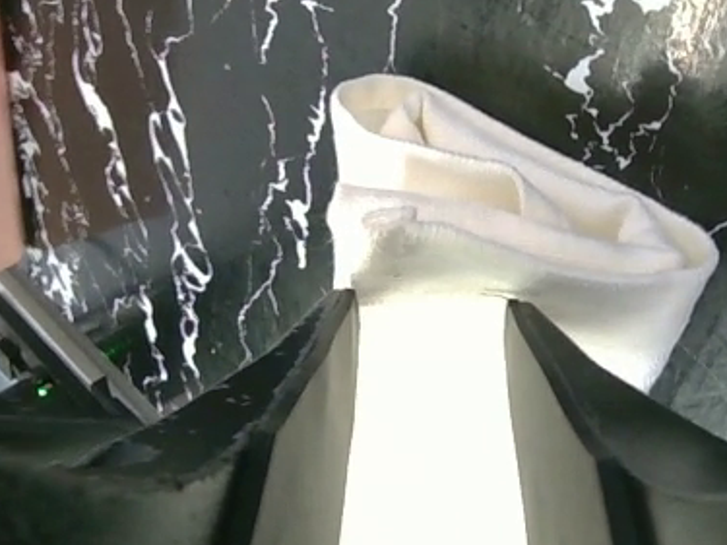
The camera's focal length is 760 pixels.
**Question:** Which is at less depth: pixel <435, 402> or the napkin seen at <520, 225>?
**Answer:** The napkin seen at <520, 225> sits closer.

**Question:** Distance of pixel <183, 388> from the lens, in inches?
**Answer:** I'd say 15.1 in.

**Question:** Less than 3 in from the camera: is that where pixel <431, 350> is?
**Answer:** no

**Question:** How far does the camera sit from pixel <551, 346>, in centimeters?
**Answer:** That's 11.2 cm.

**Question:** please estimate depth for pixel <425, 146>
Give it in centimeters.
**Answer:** 15.5 cm, roughly.

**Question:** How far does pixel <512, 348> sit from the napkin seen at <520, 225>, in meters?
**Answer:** Straight line: 0.025 m.

